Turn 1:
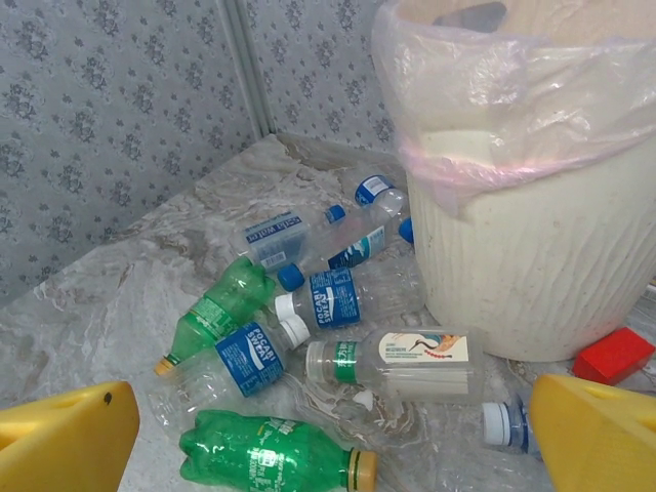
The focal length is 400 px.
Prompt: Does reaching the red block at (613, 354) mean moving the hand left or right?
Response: Right

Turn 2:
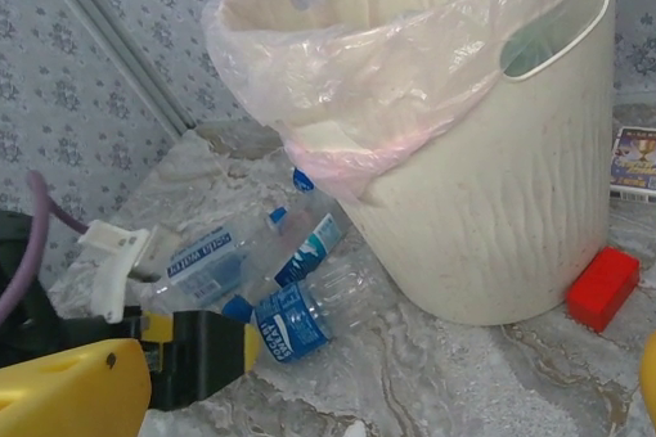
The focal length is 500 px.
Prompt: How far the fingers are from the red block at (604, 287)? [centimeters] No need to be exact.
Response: 35 cm

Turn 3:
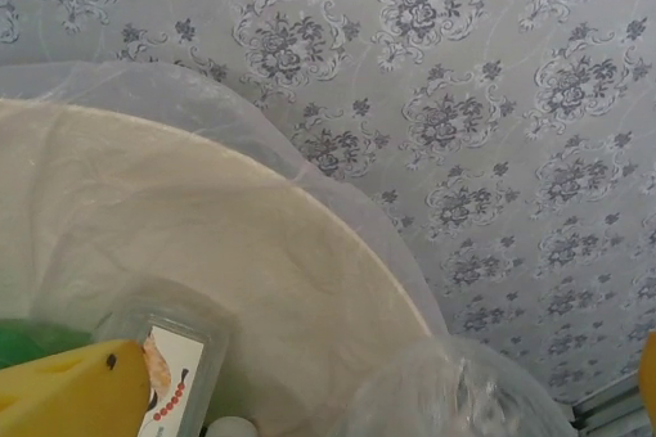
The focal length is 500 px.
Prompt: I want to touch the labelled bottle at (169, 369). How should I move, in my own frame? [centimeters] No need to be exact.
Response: Left: 10 cm, down: 10 cm, forward: 9 cm

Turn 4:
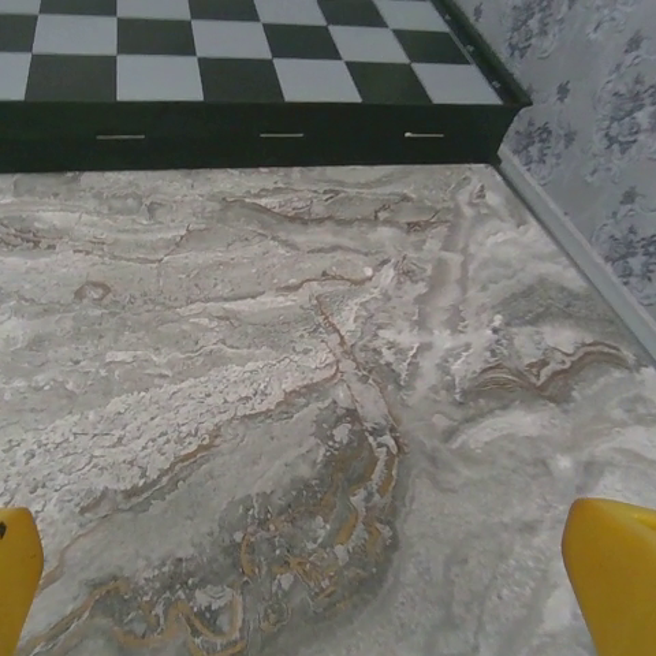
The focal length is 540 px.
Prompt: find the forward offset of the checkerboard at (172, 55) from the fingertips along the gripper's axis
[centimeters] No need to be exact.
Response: 24 cm

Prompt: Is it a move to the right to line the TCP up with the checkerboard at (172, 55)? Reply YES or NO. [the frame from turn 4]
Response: NO

